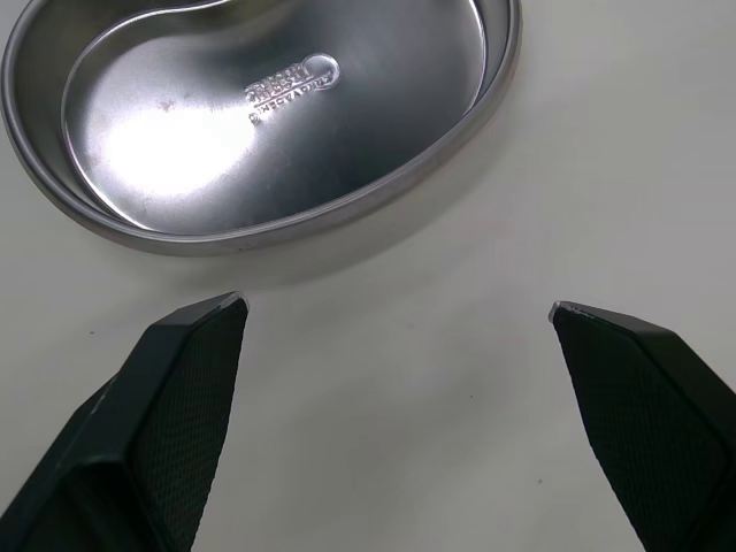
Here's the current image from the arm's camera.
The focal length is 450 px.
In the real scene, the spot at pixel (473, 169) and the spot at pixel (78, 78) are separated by 14.7 cm, point to point.
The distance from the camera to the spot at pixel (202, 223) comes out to 15.5 cm.
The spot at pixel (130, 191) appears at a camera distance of 15.6 cm.
